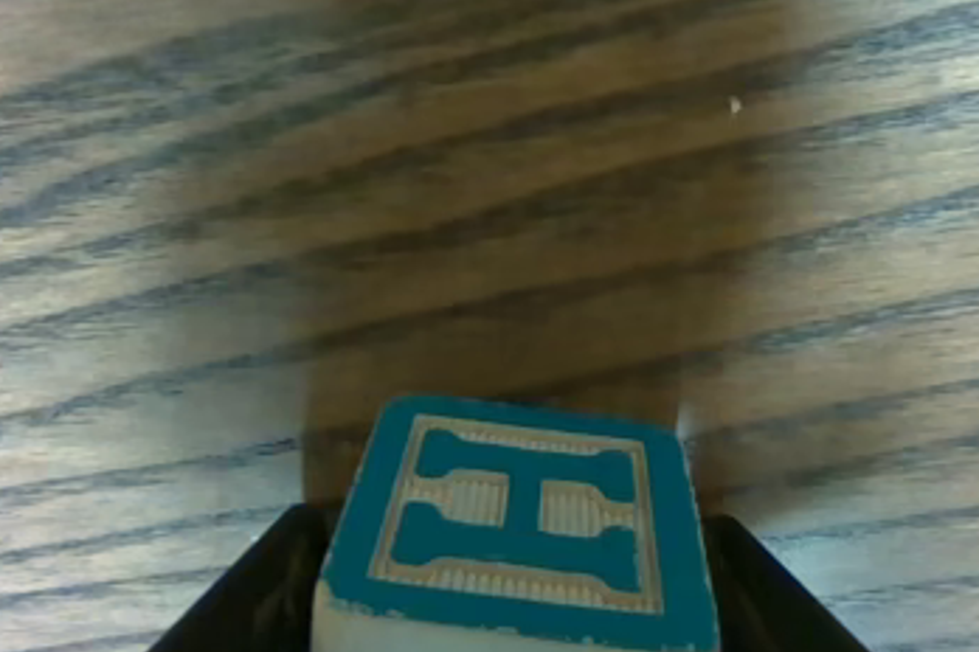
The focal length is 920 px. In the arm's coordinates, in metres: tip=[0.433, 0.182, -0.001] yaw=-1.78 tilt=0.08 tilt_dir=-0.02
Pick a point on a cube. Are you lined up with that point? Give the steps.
Cube: at (516, 616)
Spot straight below the gripper: (533, 537)
Gap right in the picture ≈ 0.000 m
Gap up in the picture ≈ 0.015 m (as if seen from straight overhead; perspective puts the point's pixel below the landing spot)
Picture right, in the arm's axes = (cos(yaw), sin(yaw)) = (cos(-1.78), sin(-1.78)) = (-0.208, -0.978)
Picture up, in the arm's axes = (-sin(yaw), cos(yaw)) = (0.978, -0.208)
Move = gap right · picture right + gap up · picture up = 0.000 · (-0.208, -0.978) + 0.015 · (0.978, -0.208) = (0.015, -0.003) m
New position = tip + move = (0.433, 0.182) + (0.015, -0.003) = (0.448, 0.179) m
Distance to move = √(0.015² + (-0.003)²) = 0.015 m
Lined up (within 0.02 m)? 0.015 < 0.02, so yes
